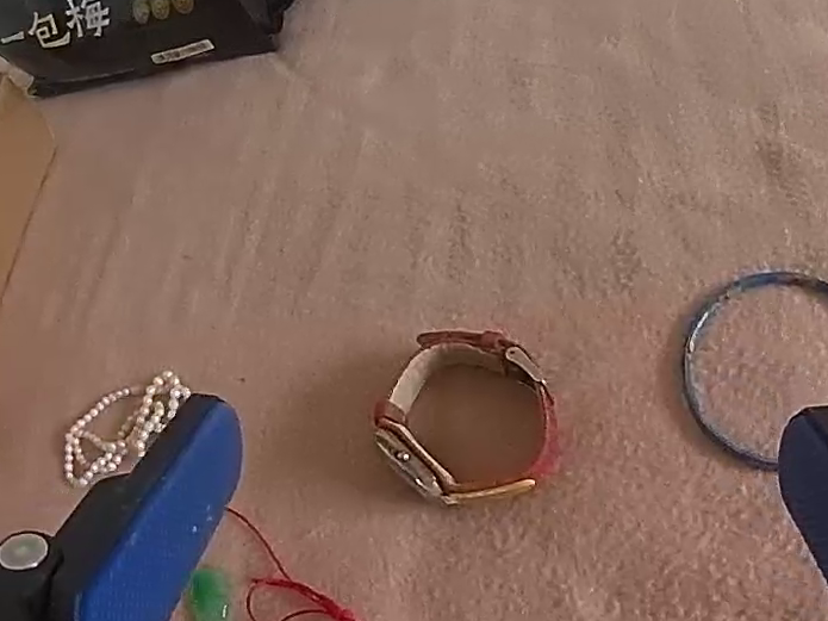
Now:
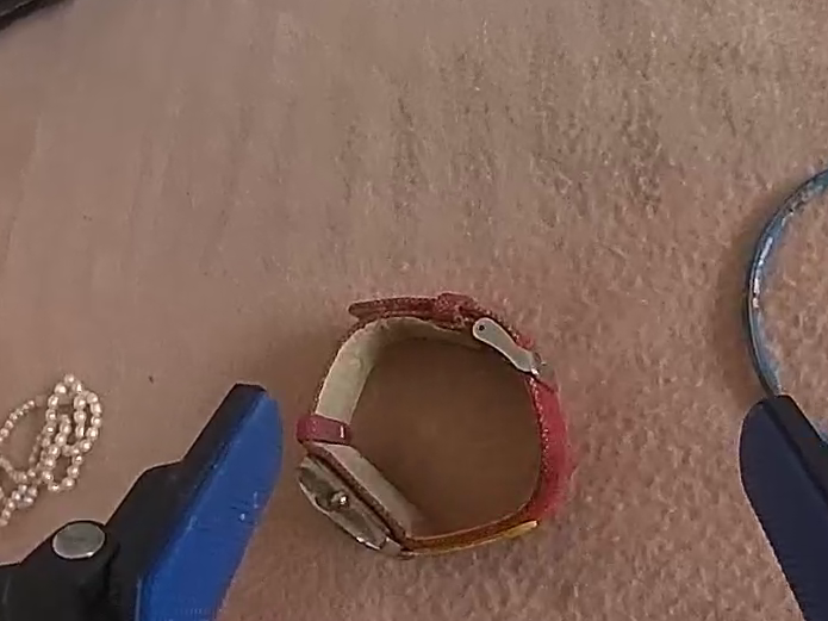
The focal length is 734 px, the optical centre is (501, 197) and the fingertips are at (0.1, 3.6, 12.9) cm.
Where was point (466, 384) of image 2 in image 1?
[491, 393]
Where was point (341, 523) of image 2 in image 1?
[405, 477]
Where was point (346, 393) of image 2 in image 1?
[409, 392]
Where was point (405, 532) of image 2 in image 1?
[443, 484]
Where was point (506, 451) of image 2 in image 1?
[515, 439]
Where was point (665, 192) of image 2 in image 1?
[637, 284]
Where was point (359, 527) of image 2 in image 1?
[419, 481]
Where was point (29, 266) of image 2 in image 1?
[127, 287]
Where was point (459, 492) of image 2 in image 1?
[479, 465]
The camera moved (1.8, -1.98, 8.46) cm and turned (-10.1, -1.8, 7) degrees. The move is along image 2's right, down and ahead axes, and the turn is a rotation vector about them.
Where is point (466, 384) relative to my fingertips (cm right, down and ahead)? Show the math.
In image 1: (491, 393)
Lens distortion: small
With the camera's turn undone = (491, 393) rotated by (10.1, 1.8, -7) degrees = (530, 258)
Disparity in y = 258 - 384 = -126 px
Pixels from centre = 258 - 197 = 61 px
Depth = (focal length * move down - pixels from centre * move ahead) / disparity = (734 * (-1.98) - 61 * 8.46) / (-126) = (-1453.32 - 516.06) / (-126) = -1969.38 / (-126) = 15.6 cm
Right of the camera = (x - centre x) * depth / focal length = (466 - 501) * 15.6 / 734 = -0.7 cm
Down from the camera = (y - centre y) * depth / focal length = (384 - 197) * 15.6 / 734 = 4.0 cm
Offset = (right, down, depth) - fingertips = (-0.7, 4.0, 15.6) - (0.1, 3.6, 12.9) = (-0.8, 0.4, 2.7) cm
Is that point where the fingertips would close? no
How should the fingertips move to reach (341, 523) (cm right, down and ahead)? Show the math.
In image 1: (405, 477)
Lens distortion: large, but it mostly cancels out here
With the camera's turn undone = (405, 477) rotated by (10.1, 1.8, -7) degrees = (458, 344)
Disparity in y = 344 - 523 = -179 px
Pixels from centre = 344 - 197 = 147 px
Depth = (focal length * move down - pixels from centre * move ahead) / disparity = (734 * (-1.98) - 147 * 8.46) / (-179) = (-1453.32 - 1243.62) / (-179) = -2696.94 / (-179) = 15.1 cm
Right of the camera ~ -3.6 cm
Down from the camera ~ 7.3 cm
Offset = (right, down, depth) - fingertips = (-3.6, 7.3, 15.1) - (0.1, 3.6, 12.9) = (-3.7, 3.7, 2.2) cm
Is that point where the fingertips would close? no
